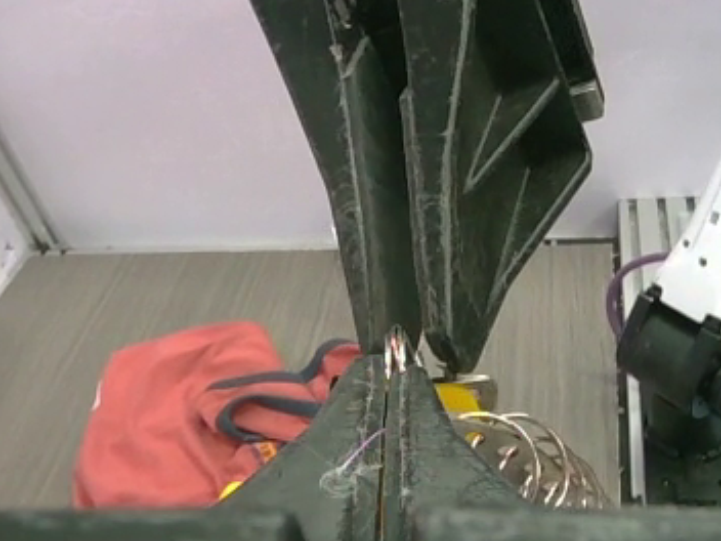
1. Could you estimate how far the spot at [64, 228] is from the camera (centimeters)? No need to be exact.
Roughly 105cm.
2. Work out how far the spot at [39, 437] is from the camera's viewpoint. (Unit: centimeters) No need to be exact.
Roughly 77cm.
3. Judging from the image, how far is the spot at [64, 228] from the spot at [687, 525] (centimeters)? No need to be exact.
Roughly 109cm.
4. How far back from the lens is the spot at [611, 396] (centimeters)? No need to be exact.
Roughly 67cm.
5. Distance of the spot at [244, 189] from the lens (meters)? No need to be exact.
Roughly 0.94m.
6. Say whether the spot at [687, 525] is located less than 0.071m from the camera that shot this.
Yep.
